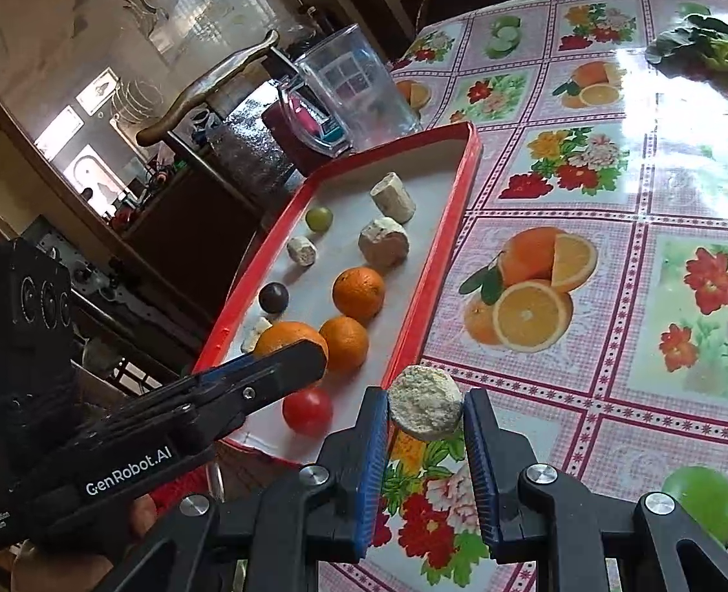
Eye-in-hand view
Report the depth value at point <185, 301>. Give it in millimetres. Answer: 1235 millimetres
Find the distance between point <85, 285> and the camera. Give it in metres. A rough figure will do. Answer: 1.01 metres
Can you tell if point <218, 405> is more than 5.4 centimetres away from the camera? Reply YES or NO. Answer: YES
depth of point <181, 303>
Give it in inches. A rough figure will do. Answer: 49 inches
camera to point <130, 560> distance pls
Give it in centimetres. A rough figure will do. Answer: 5 centimetres
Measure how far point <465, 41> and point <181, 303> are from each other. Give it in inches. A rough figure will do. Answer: 45 inches
